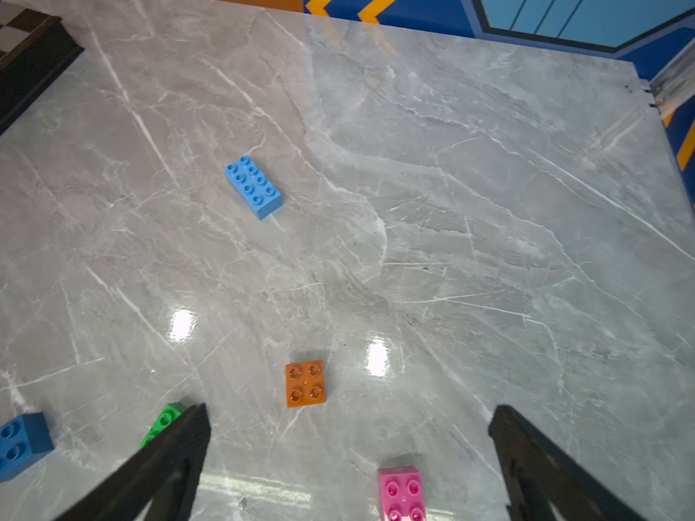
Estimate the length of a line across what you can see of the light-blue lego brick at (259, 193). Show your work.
Real size ≈ 6.7 cm
Edges: (235, 162), (273, 211)
Size in pixels = √((273 − 235)² + (211 − 162)²) = 62 px
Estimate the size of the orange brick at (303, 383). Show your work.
Real size ≈ 3.2 cm
Edges: (286, 385), (324, 382)
Size in pixels = √((324 − 286)² + (385 − 382)²) = 38 px
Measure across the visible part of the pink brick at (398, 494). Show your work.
Real size ≈ 3.2 cm
Edges: (380, 496), (423, 493)
Size in pixels = √((423 − 380)² + (496 − 493)²) = 43 px
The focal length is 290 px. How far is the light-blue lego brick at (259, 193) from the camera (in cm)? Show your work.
Distance from the camera = focal length × real size / size in pixels = 290 × 6.7 / 62 = 31.3 cm
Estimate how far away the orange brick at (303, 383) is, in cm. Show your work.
Distance from the camera = focal length × real size / size in pixels = 290 × 3.2 / 38 = 24.4 cm
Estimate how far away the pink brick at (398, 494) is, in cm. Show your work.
Distance from the camera = focal length × real size / size in pixels = 290 × 3.2 / 43 = 21.6 cm
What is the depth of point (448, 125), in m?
0.388
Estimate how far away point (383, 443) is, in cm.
25.0
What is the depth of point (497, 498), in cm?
24.0
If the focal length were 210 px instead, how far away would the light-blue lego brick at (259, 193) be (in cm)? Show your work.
Distance from the camera = focal length × real size / size in pixels = 210 × 6.7 / 62 = 22.7 cm
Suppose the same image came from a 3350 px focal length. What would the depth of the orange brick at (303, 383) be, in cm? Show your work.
Distance from the camera = focal length × real size / size in pixels = 3350 × 3.2 / 38 = 282.1 cm
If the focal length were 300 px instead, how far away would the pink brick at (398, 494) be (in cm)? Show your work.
Distance from the camera = focal length × real size / size in pixels = 300 × 3.2 / 43 = 22.3 cm
